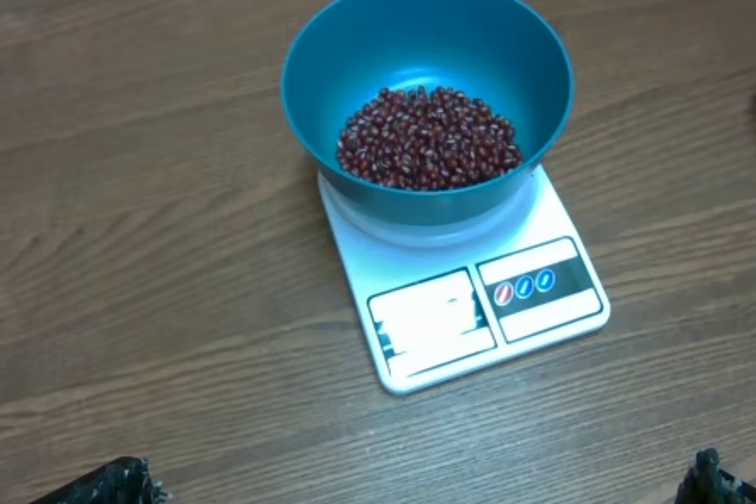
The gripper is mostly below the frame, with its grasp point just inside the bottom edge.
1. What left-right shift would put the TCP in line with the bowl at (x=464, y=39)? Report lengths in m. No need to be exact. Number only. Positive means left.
-0.03
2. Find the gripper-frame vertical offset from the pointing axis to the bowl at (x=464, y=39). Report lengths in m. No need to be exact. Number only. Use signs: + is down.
-0.06
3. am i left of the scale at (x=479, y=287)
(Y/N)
Y.
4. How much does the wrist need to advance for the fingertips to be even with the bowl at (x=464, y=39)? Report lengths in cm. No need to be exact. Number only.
34
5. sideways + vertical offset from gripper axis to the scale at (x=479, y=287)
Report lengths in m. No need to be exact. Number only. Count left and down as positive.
(-0.04, 0.08)
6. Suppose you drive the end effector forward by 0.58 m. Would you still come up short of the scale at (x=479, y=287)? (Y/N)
N.
